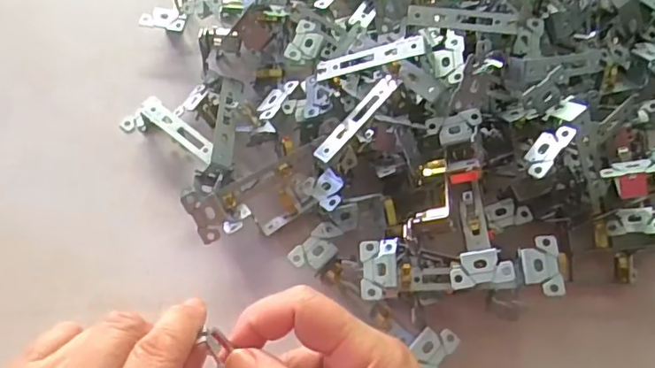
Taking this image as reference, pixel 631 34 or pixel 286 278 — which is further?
pixel 631 34

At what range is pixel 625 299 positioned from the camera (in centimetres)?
35.8

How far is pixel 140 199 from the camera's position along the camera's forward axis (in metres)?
0.38

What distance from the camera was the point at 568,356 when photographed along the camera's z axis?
0.34 metres

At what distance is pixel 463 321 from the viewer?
13.83 inches

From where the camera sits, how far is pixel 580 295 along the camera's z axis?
0.36 metres

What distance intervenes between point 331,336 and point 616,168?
179mm

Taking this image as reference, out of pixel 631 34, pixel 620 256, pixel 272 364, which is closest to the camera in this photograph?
pixel 272 364

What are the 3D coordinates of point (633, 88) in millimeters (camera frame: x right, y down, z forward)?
(216, -68, 405)

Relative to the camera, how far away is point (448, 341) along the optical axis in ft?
1.04

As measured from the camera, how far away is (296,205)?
37.1cm

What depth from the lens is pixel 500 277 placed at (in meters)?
0.30

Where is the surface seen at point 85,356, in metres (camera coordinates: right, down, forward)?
(-0.104, 0.074, 0.246)

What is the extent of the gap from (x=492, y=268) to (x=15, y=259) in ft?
0.94

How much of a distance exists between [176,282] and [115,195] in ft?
0.26

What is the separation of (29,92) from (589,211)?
0.40 m

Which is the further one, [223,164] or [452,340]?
[223,164]

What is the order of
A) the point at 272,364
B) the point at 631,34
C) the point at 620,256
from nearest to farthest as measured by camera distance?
the point at 272,364, the point at 620,256, the point at 631,34

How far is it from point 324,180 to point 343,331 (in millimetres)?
120

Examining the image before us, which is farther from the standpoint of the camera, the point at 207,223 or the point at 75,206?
the point at 75,206

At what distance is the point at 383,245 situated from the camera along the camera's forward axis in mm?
330

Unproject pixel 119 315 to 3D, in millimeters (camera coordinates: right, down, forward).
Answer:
(-95, 60, 262)

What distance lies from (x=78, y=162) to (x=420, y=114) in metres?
0.23
